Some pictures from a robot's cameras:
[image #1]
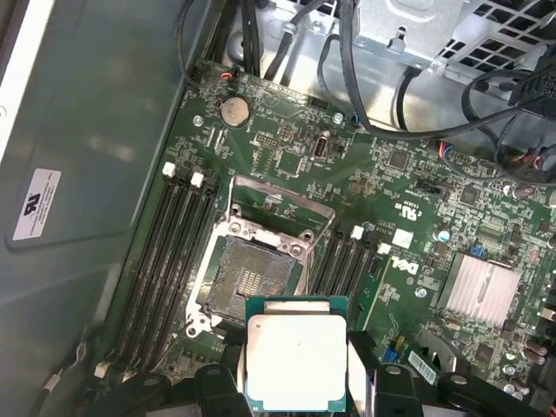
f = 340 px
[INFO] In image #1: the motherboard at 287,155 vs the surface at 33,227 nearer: The surface at 33,227
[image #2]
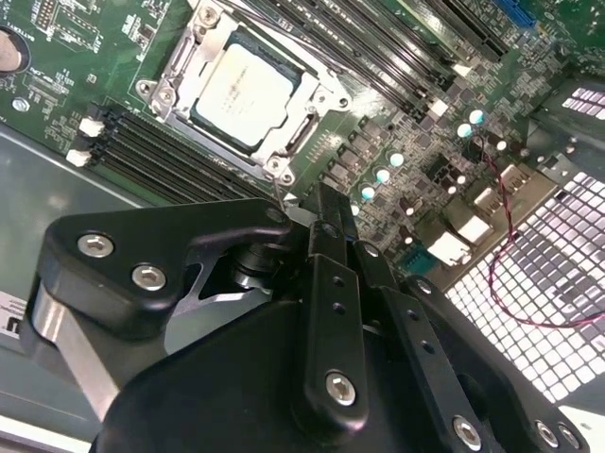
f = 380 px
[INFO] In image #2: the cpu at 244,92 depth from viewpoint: 8.0 in
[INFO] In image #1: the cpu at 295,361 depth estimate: 5.7 in
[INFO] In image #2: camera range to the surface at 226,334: 2.8 in
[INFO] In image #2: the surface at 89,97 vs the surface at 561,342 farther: The surface at 89,97
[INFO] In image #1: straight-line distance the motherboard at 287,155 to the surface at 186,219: 3.4 in
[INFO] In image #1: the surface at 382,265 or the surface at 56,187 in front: The surface at 56,187
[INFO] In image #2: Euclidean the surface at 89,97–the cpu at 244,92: 3.5 in
